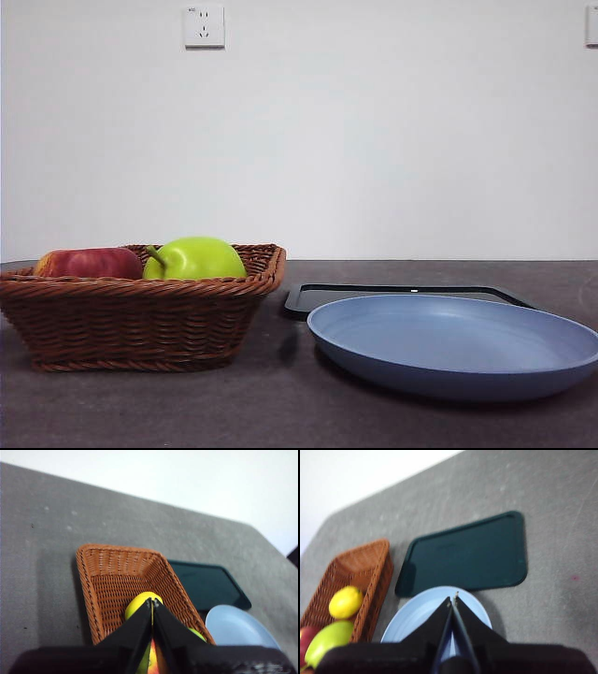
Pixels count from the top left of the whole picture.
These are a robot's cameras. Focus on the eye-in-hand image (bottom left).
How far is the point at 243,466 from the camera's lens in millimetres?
861

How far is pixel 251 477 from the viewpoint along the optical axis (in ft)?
3.000

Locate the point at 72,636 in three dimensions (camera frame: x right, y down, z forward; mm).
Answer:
(-123, 114, 326)

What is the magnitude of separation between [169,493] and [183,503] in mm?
90

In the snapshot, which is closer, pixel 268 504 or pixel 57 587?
pixel 57 587

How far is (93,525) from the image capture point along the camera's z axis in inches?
21.83

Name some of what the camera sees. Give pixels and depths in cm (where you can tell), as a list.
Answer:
- lemon (140, 604)
- basket (135, 590): 43.5 cm

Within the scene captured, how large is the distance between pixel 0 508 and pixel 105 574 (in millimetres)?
271

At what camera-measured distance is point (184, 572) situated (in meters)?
0.568

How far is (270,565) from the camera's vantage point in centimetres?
87.3

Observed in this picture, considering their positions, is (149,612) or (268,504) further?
(268,504)

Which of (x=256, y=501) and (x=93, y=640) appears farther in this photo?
(x=256, y=501)

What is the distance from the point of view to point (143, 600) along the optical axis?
35.1 centimetres

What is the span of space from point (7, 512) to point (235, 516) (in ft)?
3.130

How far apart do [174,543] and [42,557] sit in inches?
15.15

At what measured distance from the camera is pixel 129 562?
45.3cm

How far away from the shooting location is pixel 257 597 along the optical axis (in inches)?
25.41

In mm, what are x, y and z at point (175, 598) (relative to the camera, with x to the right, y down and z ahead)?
(45, 73, 418)
